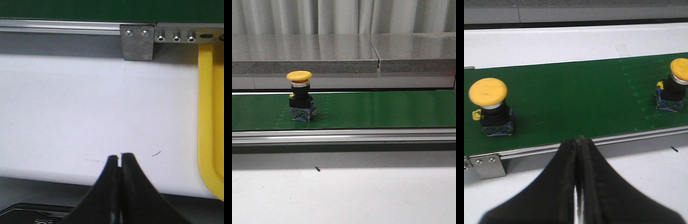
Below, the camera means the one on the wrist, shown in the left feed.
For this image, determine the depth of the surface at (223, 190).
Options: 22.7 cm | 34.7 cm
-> 22.7 cm
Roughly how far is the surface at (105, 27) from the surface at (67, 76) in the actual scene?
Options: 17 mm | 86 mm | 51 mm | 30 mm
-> 86 mm
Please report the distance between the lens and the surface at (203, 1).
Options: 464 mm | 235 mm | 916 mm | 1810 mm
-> 235 mm
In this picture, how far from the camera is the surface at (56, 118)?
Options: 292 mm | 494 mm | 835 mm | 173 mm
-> 292 mm
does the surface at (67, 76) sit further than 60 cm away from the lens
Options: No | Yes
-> No
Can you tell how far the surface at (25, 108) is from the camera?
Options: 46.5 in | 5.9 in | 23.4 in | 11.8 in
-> 11.8 in
